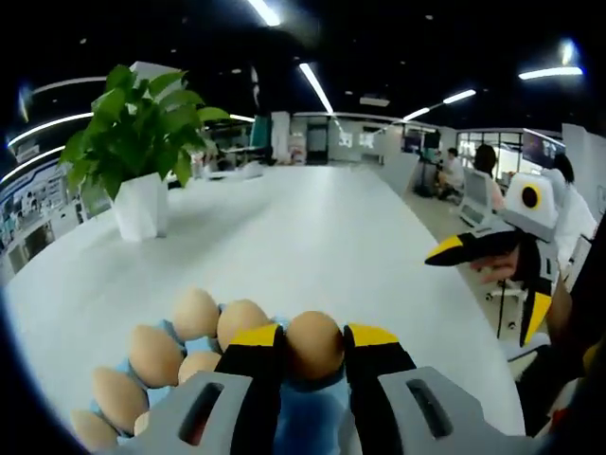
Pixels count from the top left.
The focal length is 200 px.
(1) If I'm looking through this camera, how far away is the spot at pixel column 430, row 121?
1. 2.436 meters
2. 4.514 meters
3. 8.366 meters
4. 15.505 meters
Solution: 2.
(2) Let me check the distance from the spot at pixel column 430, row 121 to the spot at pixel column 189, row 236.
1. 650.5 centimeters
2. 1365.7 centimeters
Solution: 1.
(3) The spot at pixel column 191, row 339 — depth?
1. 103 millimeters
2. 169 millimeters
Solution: 1.
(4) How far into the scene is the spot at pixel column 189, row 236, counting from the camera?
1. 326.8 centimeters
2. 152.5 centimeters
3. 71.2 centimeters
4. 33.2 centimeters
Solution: 4.
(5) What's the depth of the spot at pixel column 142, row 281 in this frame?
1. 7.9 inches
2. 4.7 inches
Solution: 1.
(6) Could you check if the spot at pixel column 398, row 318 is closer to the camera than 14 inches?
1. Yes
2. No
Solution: 1.
